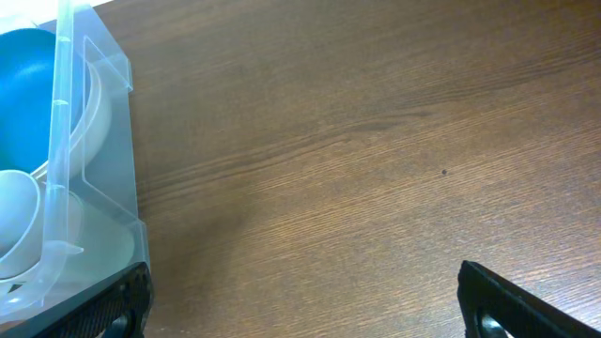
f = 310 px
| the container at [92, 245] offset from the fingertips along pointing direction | 5.0 in |
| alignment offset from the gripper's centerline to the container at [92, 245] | left: 6.7 in; down: 3.6 in |
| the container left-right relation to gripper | left |
